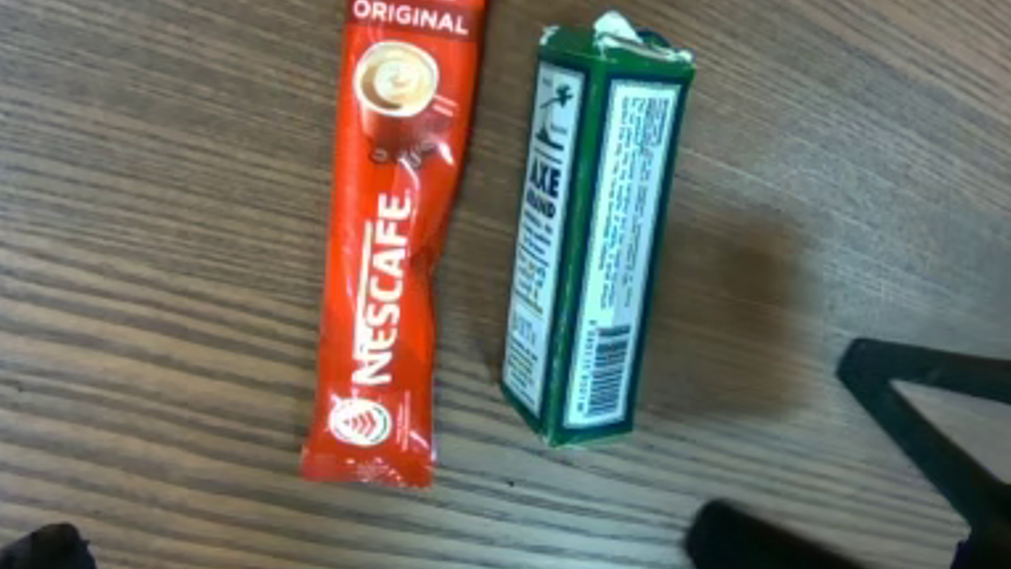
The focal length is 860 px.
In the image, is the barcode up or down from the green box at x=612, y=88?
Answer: down
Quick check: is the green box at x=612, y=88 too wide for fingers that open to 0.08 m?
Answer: no
